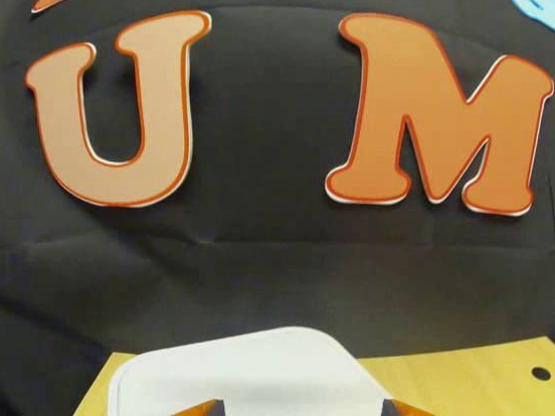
the camera and point [546, 320] less than 30 cm apart? -> No.
Point [539, 247] to point [546, 320], how far? I need it in cm. -> 30.8 cm.
How far is point [492, 119] from me, looking through this camera? I need it in cm. -> 39.6 cm.
In this picture, how far from the camera is point [110, 172]? I need it in cm. -> 42.4 cm.
